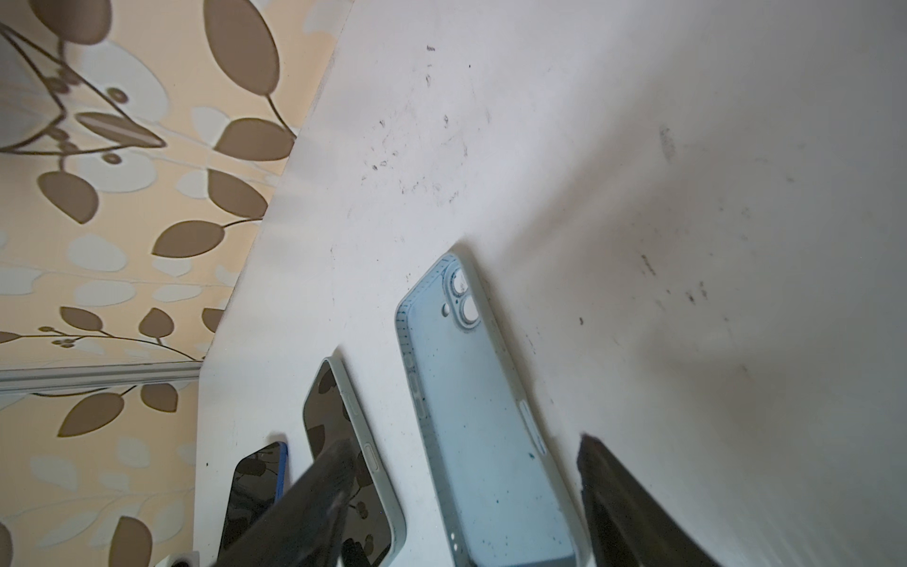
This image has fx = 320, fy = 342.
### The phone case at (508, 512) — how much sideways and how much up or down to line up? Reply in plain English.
The move is 22 mm right and 73 mm down.

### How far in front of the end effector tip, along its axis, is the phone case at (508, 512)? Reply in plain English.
I'd say 26 mm.

